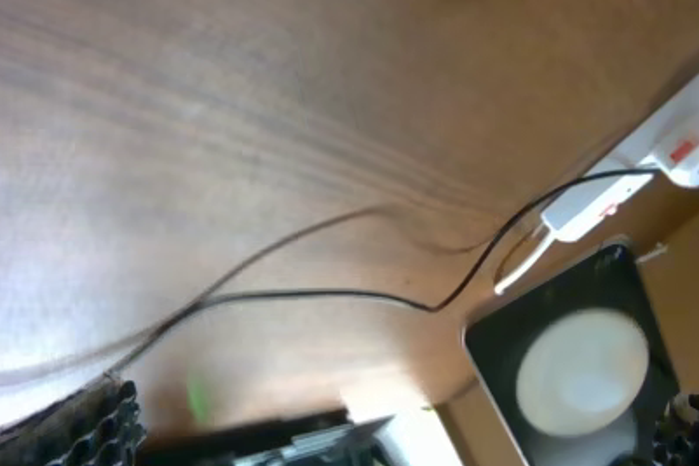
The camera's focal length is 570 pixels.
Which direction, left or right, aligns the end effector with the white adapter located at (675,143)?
Right.
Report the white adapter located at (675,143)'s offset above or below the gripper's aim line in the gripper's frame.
6.4 cm down.
